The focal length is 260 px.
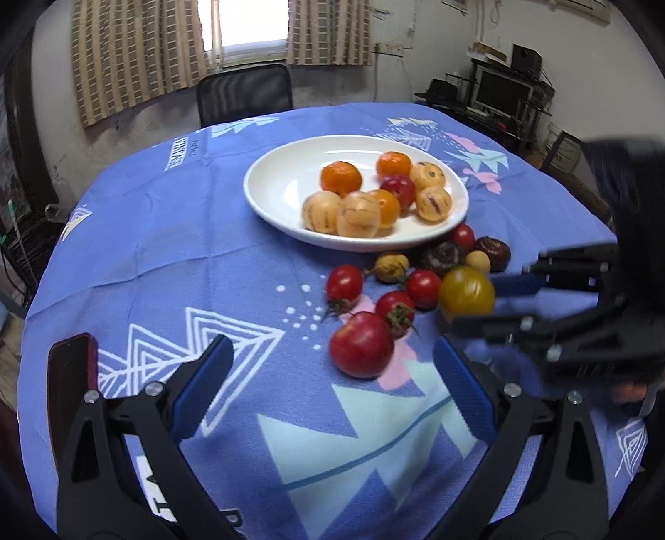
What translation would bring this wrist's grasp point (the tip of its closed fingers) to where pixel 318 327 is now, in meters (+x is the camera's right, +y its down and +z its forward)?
(-0.010, 0.011, 0.050)

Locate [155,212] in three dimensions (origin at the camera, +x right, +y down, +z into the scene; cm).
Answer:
(-23.0, -6.7, 26.8)

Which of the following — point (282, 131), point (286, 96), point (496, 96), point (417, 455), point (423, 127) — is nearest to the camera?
point (417, 455)

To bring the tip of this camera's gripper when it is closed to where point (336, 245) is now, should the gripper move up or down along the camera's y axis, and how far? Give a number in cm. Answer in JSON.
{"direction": "up", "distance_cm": 4.9}

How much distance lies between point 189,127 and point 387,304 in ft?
4.45

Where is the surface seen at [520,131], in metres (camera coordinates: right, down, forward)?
(1.019, -0.719, 0.966)

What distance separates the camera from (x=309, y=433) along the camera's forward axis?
0.12 metres

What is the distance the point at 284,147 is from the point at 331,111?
319mm

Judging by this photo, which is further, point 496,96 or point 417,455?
point 496,96

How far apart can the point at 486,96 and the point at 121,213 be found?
2024mm

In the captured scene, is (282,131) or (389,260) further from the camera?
(282,131)

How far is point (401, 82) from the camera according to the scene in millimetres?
1299

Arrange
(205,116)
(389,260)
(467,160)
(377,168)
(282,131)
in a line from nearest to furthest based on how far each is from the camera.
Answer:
(389,260)
(377,168)
(467,160)
(282,131)
(205,116)

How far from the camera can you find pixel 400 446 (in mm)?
116

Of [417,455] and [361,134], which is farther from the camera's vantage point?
[361,134]

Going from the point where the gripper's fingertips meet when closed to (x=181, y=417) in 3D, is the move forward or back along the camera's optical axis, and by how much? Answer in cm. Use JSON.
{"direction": "back", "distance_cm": 7.2}

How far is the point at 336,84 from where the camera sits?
3.938ft

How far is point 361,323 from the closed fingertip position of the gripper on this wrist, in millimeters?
23

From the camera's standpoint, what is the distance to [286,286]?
20.4cm

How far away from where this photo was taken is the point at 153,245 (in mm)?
223

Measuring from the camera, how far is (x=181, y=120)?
3.178 feet

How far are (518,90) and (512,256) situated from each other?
5.465ft

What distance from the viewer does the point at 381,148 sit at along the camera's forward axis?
355 mm

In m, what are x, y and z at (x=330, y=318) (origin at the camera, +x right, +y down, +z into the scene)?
(-0.002, 0.040, 0.186)

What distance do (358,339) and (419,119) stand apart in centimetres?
59.9

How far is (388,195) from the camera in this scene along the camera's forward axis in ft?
0.74

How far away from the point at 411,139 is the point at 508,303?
1.261 ft
